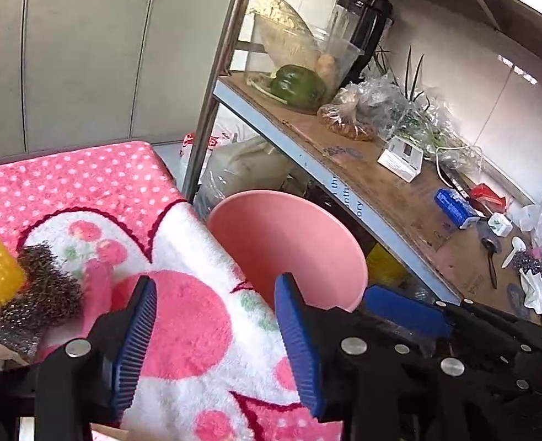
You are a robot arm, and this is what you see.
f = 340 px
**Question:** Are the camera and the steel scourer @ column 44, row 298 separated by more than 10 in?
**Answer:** No

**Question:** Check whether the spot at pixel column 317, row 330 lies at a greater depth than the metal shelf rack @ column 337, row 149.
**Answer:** No

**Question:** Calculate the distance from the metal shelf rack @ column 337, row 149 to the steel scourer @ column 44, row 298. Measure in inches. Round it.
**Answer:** 19 in

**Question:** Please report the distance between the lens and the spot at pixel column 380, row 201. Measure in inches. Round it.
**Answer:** 19 in

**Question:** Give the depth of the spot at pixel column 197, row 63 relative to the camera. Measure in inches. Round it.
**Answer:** 44 in

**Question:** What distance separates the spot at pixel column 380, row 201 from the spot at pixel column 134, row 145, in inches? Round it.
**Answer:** 14 in

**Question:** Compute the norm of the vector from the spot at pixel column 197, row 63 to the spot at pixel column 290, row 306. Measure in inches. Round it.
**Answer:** 48 in

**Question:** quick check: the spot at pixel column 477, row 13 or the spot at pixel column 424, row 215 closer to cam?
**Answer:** The spot at pixel column 424, row 215

